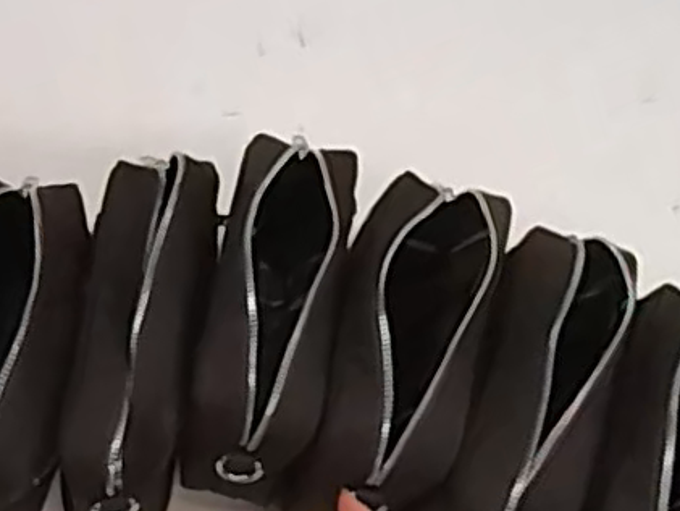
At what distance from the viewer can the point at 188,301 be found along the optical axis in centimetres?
45.3

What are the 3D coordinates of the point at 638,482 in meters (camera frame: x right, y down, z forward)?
(0.134, 0.106, 0.450)

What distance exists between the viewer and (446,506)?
44.7 centimetres

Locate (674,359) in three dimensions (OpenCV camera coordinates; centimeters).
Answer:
(15.7, 5.2, 48.1)

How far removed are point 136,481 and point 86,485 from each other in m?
0.03

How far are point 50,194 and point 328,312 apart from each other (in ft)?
0.53

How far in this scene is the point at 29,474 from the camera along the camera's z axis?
0.40 m

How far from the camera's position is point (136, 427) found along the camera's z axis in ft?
1.39

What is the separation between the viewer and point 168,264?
457 mm

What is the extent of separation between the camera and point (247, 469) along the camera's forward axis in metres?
0.45

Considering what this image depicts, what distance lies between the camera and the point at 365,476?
44.6 cm

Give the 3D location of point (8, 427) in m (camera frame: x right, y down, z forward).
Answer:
(-0.150, 0.078, 0.390)

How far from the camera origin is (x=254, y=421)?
0.44 metres

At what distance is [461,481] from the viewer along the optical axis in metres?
0.45

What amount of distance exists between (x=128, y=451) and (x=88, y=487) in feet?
0.09

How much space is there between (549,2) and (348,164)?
0.34 meters

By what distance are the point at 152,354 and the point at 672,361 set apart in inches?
9.93

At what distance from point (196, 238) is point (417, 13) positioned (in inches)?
14.80
